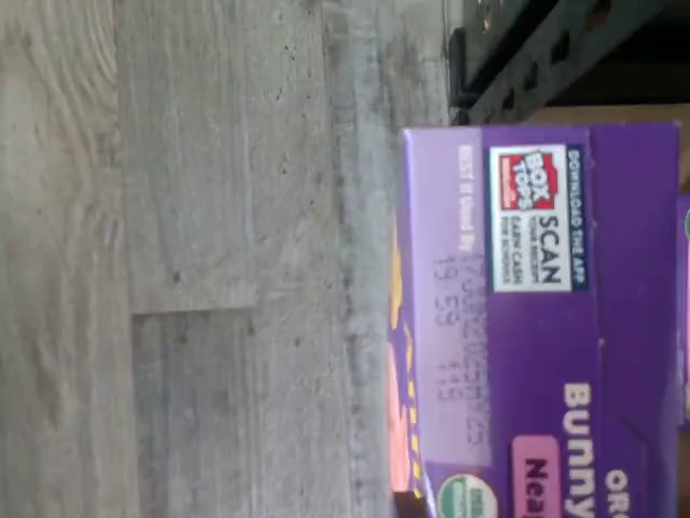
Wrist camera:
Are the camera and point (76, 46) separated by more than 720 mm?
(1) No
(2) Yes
(1)
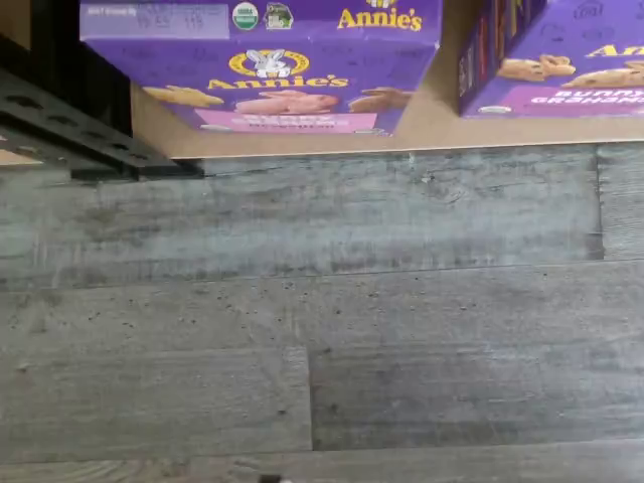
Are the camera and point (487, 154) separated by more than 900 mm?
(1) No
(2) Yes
(1)
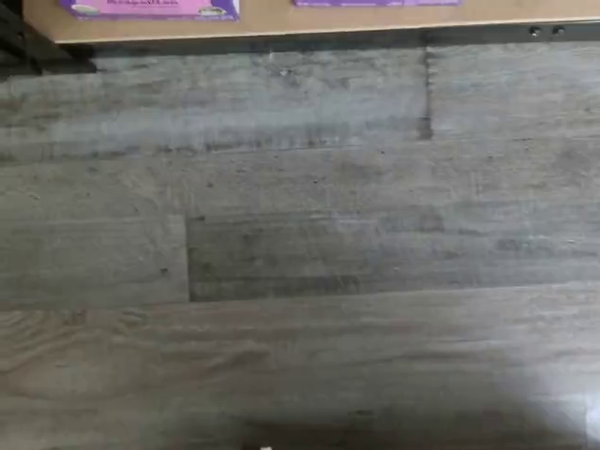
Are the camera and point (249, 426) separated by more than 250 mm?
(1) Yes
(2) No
(1)
